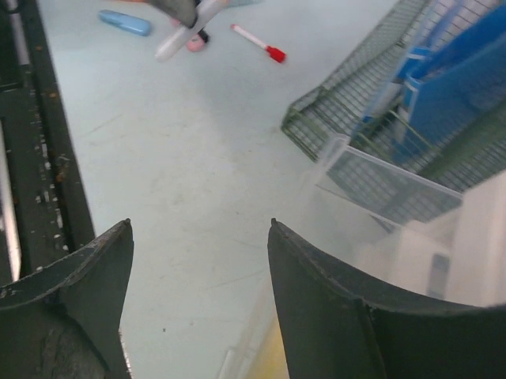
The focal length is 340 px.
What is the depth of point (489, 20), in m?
0.352
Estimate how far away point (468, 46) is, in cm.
35.7
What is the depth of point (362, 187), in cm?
26.8
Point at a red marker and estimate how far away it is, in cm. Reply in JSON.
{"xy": [276, 53], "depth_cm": 53.9}
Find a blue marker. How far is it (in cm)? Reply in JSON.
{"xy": [132, 24], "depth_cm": 53.2}
